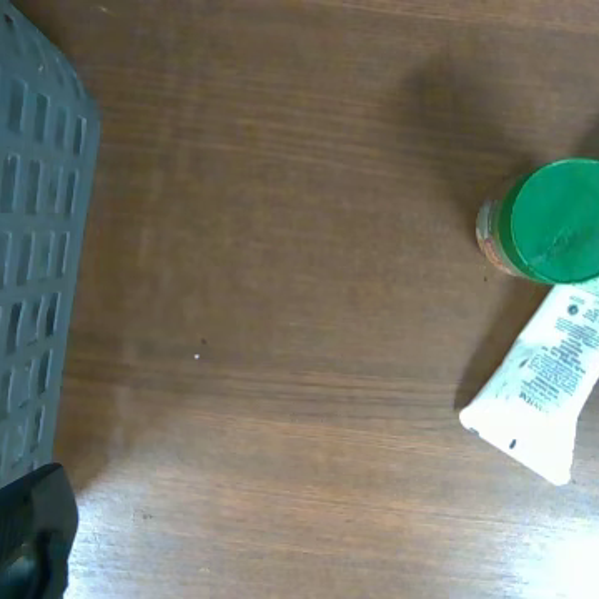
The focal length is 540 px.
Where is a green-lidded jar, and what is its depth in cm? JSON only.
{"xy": [554, 230], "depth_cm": 27.8}
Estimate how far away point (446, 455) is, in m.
0.38
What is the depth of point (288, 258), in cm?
36.6
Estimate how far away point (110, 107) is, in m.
0.36
